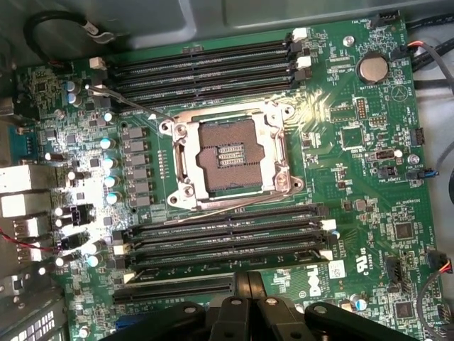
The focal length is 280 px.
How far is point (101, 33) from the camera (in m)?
0.196
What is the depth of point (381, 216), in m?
0.207
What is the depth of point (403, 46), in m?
0.191
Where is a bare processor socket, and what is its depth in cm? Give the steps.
Location: (230, 152)
Edges: (175, 163), (286, 149)
Apparent span = sqrt((286 - 175)^2 + (163 - 149)^2) = 112 px
True span ≈ 8.3 cm
Depth = focal length * true span / apparent span = 280 * 8.3 / 112 = 20.8 cm
